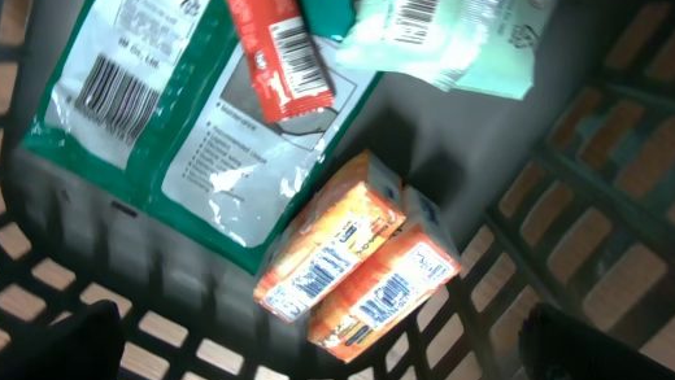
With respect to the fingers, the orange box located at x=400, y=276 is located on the right.
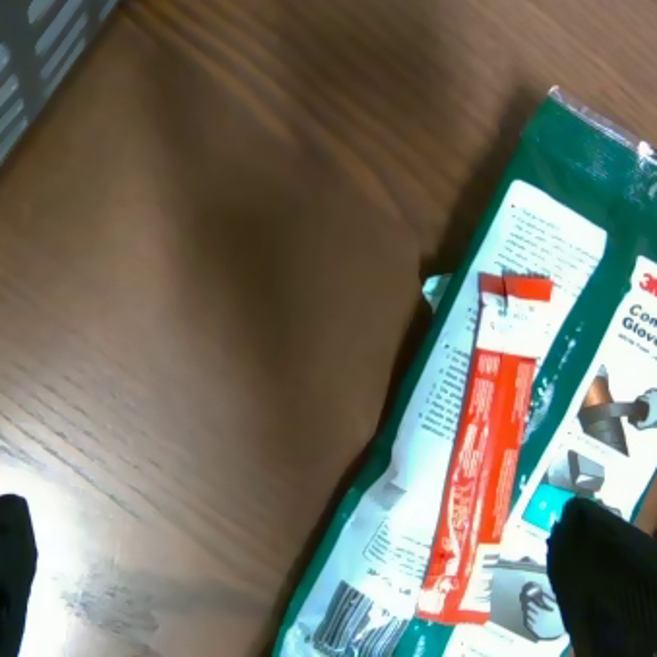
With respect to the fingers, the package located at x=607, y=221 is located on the right.
